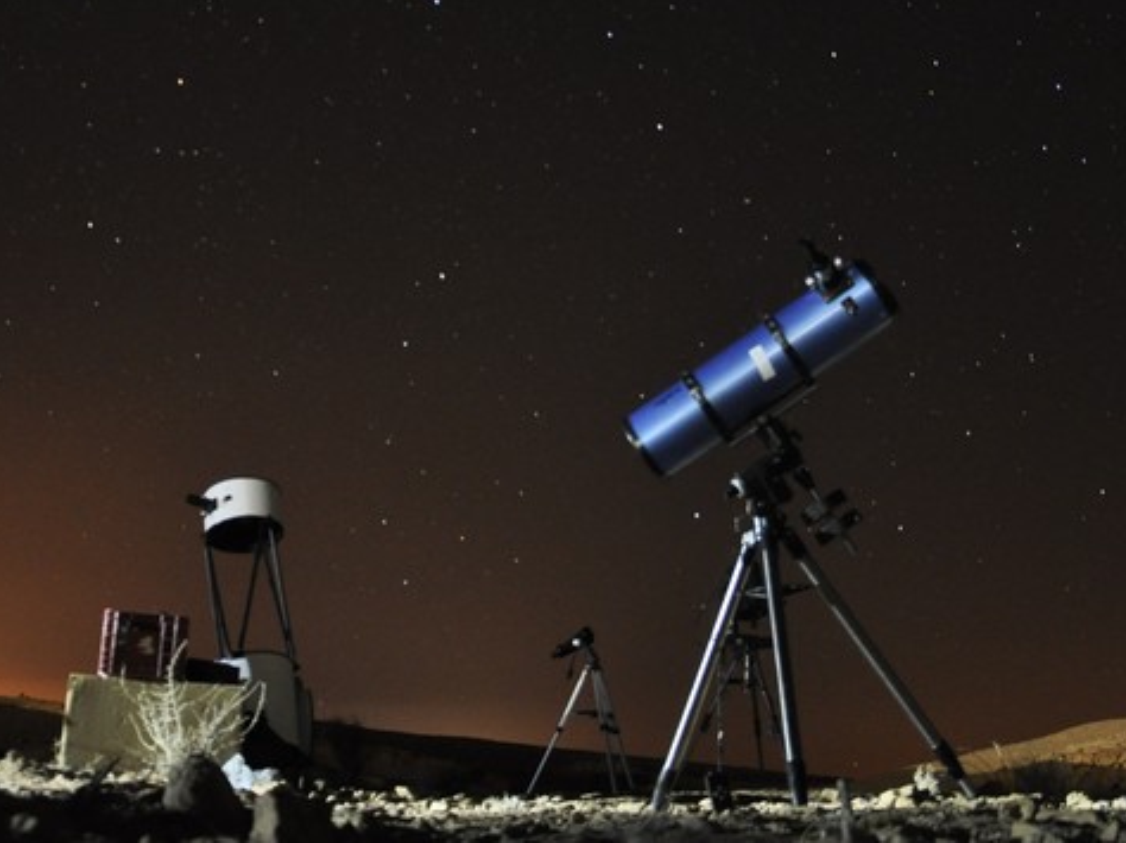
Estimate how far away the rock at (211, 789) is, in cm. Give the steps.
Opposite edges: (167, 777), (251, 814)
True span ≈ 31.1 cm
Span in the image = √((251 - 167)² + (814 - 777)²) = 92 px
Focal length ≈ 1510 px
Depth = focal length · true span / span in the image = 1510 · 31.1 / 92 = 510.4 cm
